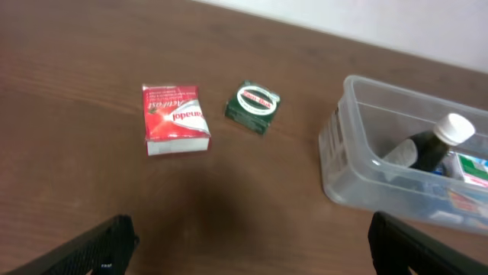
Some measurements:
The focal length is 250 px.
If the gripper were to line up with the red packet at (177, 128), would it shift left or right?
For the red packet at (177, 128), it's left.
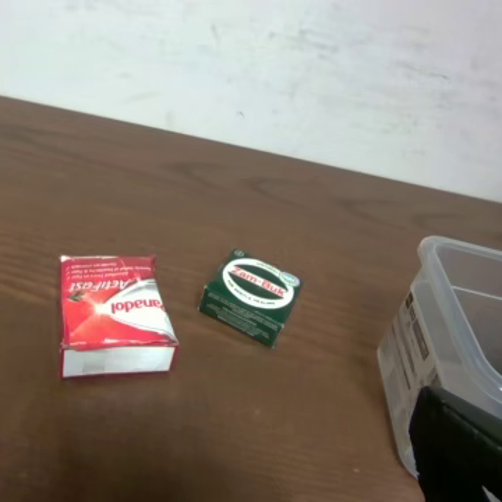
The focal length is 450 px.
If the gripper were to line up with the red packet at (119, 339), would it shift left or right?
For the red packet at (119, 339), it's left.
